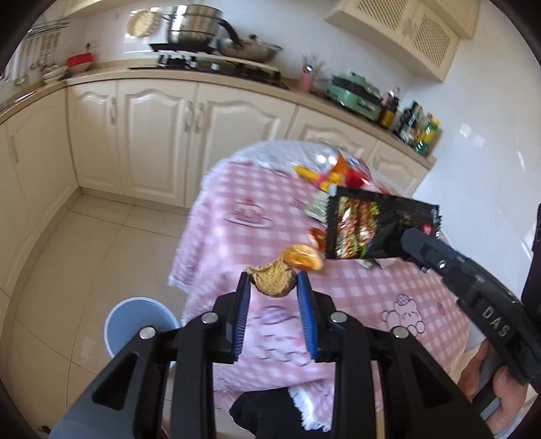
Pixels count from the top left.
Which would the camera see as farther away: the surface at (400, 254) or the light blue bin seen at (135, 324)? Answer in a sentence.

The light blue bin seen at (135, 324) sits farther back.

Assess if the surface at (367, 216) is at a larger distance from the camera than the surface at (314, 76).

no

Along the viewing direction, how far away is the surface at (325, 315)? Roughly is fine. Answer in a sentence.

The surface at (325, 315) sits about 81 mm away.

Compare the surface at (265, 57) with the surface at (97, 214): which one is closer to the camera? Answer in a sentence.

The closer one is the surface at (265, 57).

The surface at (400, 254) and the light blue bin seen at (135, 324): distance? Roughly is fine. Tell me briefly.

approx 759 mm

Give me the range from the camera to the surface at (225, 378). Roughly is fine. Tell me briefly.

Looks like 260 mm.

